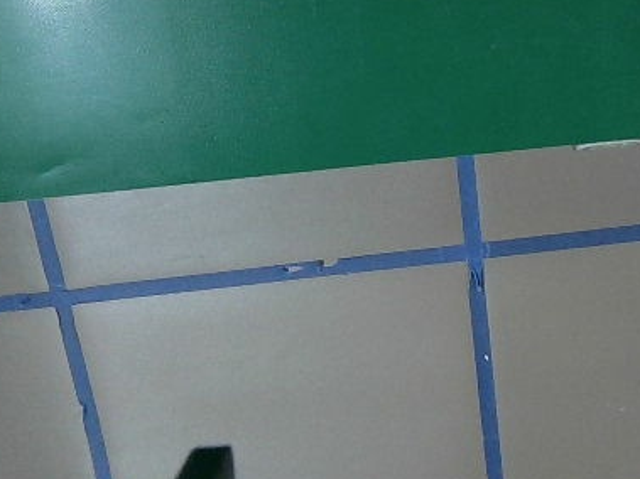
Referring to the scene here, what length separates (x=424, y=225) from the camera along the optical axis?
1.467 feet

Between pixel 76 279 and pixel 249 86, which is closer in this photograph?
pixel 249 86

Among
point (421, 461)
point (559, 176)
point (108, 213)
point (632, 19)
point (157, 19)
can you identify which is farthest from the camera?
point (421, 461)

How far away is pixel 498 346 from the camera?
1.535 ft

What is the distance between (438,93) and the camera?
1.153ft

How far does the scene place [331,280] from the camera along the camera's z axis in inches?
18.34

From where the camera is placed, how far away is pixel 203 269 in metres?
0.47

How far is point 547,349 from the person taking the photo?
1.525 ft

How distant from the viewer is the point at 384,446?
0.50 meters

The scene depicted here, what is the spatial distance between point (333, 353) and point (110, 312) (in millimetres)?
134

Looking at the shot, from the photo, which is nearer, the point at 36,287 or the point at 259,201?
the point at 259,201

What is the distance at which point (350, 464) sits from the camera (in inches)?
19.96

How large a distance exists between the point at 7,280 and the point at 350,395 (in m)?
0.21

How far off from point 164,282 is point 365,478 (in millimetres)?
176

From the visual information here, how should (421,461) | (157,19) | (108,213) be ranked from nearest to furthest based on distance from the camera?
(157,19) < (108,213) < (421,461)

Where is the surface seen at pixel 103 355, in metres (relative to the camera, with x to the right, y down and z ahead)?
(-0.129, 0.069, 0.500)

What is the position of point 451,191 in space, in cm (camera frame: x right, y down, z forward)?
(7.4, -2.7, 43.9)

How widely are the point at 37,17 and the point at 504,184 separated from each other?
25.0 cm

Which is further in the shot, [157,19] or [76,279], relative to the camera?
[76,279]

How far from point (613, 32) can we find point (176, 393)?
1.091 feet

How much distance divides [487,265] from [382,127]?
133 millimetres

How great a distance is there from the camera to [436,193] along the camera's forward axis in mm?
440

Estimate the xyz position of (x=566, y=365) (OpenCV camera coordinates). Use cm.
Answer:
(14.8, 7.6, 46.7)
